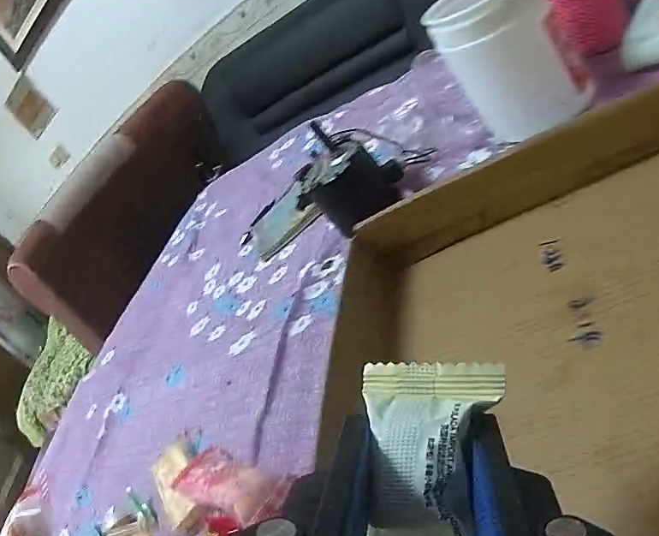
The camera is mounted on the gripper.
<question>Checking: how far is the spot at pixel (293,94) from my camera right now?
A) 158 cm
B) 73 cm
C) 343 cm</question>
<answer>A)</answer>
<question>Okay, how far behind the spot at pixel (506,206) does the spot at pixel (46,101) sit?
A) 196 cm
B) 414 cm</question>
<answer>A)</answer>
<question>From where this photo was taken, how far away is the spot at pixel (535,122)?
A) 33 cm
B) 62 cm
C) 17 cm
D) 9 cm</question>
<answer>A)</answer>
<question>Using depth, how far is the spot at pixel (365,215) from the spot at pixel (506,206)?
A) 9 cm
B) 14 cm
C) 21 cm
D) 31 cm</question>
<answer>B)</answer>
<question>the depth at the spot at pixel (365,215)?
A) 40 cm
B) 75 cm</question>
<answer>A)</answer>
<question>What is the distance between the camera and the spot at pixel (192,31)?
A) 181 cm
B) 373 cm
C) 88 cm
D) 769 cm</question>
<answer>A)</answer>
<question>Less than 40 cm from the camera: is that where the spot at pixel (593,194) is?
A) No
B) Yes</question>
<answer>B)</answer>
